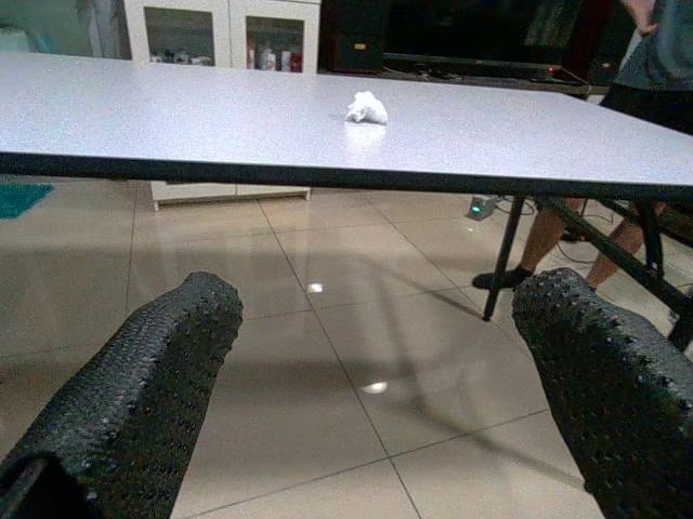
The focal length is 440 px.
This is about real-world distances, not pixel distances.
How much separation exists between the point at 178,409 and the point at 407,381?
97.9 centimetres

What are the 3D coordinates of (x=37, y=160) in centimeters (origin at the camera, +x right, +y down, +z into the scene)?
(-29.2, -8.8, 41.4)

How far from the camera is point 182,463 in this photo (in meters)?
0.075

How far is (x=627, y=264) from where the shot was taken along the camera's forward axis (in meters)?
0.725

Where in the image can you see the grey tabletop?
[162,118]

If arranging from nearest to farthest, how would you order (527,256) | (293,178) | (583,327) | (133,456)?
1. (133,456)
2. (583,327)
3. (293,178)
4. (527,256)

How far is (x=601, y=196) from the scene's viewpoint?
0.497 meters

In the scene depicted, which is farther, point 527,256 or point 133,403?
point 527,256

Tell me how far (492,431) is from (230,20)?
4.655 ft

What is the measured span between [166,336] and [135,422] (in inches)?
0.58

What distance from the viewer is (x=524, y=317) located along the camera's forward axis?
0.102 metres

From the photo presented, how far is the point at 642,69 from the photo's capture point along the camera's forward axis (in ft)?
3.385

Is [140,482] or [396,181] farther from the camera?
[396,181]

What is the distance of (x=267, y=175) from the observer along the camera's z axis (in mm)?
439

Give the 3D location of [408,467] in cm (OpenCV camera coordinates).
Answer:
(11.9, 40.7, 82.8)

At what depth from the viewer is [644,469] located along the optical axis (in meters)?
0.065

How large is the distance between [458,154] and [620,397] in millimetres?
483

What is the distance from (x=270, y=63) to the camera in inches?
62.05
